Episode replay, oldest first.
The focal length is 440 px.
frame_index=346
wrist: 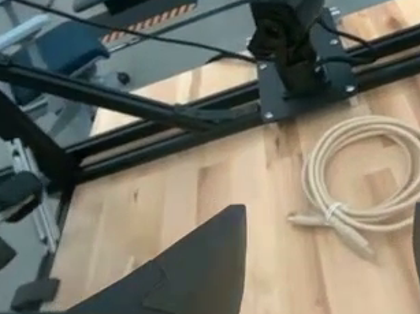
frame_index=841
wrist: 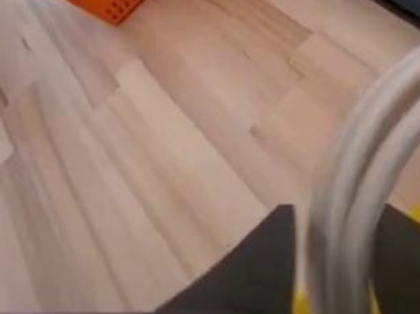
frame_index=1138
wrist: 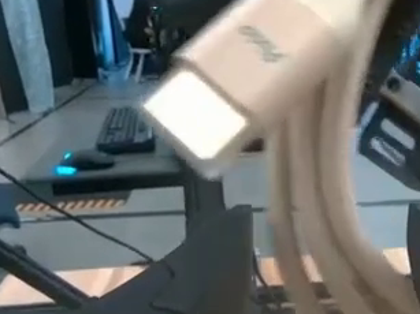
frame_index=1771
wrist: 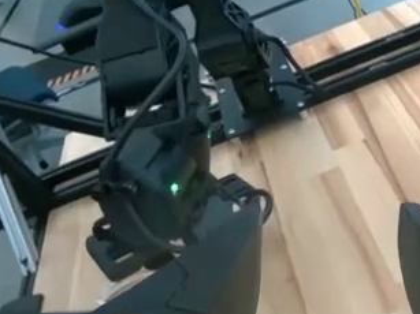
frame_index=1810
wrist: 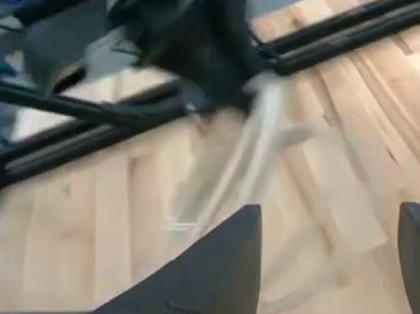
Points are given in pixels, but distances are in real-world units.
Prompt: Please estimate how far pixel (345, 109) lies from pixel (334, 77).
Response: 0.069 m.

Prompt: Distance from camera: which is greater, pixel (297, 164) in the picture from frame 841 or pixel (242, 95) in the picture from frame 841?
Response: Pixel (242, 95) in the picture from frame 841.

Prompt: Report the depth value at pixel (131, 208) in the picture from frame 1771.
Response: 0.338 m.

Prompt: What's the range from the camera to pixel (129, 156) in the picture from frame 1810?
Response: 0.655 m.

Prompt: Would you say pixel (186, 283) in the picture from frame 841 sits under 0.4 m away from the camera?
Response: Yes.

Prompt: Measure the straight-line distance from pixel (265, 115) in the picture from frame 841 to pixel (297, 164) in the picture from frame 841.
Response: 0.040 m.

